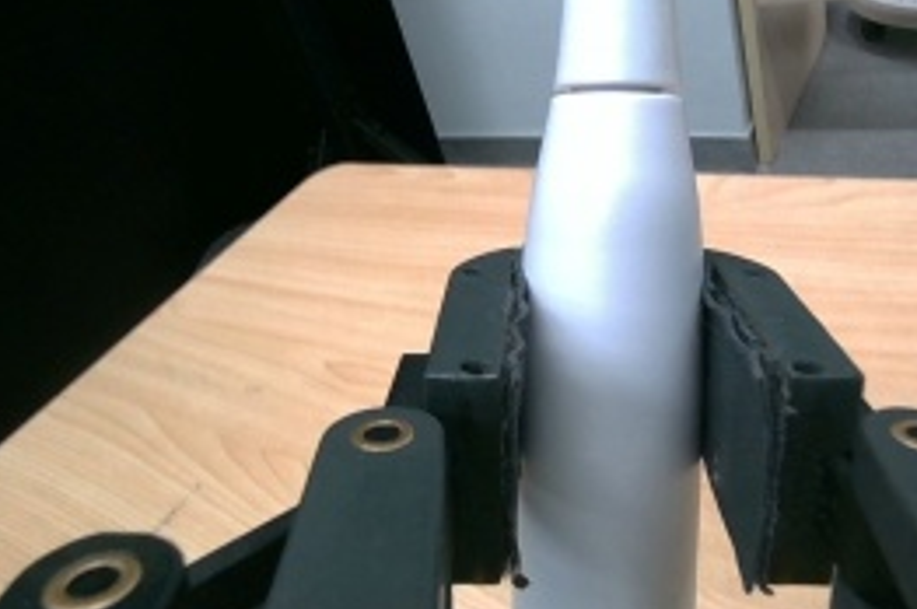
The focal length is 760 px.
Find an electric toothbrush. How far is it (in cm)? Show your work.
Location: (607, 267)
Edge pixels: (522, 264), (701, 269)
Span in the image = √((701 − 522)² + (269 − 264)²) = 179 px
Physical span ≈ 2.2 cm
Depth = focal length × physical span / span in the image = 760 × 2.2 / 179 = 9.3 cm
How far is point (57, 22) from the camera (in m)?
1.073
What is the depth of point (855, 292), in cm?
32.2
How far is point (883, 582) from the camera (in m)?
0.068
